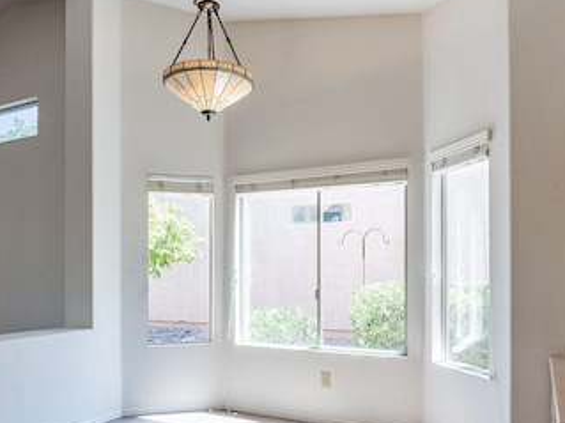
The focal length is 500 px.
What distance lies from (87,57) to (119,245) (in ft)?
5.03

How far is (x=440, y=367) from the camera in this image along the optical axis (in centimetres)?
357

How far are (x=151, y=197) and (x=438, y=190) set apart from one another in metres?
2.38

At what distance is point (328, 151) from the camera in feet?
13.8

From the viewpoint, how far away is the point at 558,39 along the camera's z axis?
124 inches

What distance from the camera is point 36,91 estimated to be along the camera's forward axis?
468 cm

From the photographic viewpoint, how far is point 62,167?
441cm

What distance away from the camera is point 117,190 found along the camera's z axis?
4.23 m

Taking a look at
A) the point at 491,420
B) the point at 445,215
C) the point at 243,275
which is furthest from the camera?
the point at 243,275

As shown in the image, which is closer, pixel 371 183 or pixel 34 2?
pixel 371 183

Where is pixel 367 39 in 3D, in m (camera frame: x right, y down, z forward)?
(0.67, -1.34, 4.22)

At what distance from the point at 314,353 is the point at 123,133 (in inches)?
97.7

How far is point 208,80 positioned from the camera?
282 centimetres

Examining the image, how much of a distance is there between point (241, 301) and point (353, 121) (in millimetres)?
1814

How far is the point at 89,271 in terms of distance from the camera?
3.92 m

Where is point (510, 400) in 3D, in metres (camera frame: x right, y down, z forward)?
(1.39, 1.16, 2.96)

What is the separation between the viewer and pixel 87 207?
3982mm

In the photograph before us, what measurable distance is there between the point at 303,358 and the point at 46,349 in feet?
6.65

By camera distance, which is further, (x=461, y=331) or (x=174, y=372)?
(x=174, y=372)

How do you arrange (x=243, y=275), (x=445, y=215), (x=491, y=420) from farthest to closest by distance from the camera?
(x=243, y=275) > (x=445, y=215) > (x=491, y=420)

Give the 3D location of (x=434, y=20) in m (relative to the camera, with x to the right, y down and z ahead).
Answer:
(1.13, -1.40, 3.99)

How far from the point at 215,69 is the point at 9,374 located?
98.9 inches
